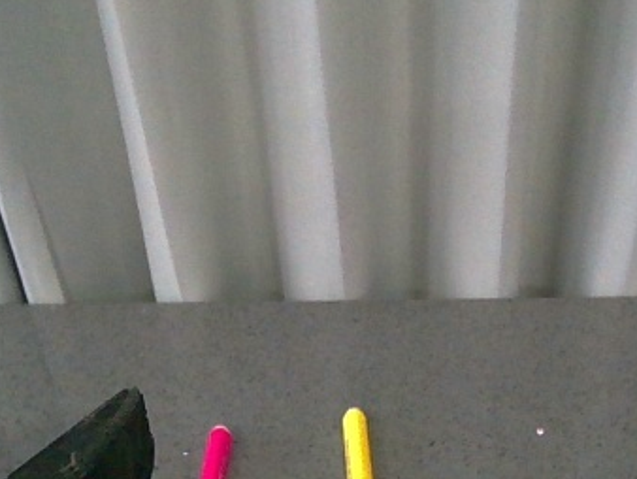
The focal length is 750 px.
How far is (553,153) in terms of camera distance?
63.8 centimetres

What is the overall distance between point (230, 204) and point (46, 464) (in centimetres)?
60.5

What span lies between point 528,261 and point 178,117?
0.329 metres

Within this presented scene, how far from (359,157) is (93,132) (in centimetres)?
23.1

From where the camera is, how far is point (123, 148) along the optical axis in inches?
25.86

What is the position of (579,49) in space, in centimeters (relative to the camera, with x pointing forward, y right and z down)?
(59.2, 21.2, -15.4)

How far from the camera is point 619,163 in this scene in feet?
1.932

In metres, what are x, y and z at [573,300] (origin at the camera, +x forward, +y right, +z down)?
(0.638, 0.223, 0.054)

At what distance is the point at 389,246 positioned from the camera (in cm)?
69.1

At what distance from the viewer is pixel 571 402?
52.3 cm

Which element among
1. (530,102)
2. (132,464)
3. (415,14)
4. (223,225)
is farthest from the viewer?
(223,225)

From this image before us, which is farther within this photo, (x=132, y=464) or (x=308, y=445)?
(x=308, y=445)

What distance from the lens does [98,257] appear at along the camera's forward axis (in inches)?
28.24

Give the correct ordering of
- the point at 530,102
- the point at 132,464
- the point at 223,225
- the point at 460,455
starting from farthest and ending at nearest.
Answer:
the point at 223,225, the point at 530,102, the point at 460,455, the point at 132,464

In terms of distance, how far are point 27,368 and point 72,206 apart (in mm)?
149

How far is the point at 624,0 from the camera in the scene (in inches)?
21.18

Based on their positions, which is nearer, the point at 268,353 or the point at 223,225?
the point at 268,353

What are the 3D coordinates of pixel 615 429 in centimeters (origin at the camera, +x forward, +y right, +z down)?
(49.4, 20.2, 12.9)

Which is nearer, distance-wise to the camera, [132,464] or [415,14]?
[132,464]

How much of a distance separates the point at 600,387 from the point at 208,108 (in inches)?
14.98

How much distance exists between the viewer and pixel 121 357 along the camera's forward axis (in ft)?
2.021

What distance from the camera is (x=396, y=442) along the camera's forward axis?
0.501 metres

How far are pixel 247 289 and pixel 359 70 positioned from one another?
0.250 m
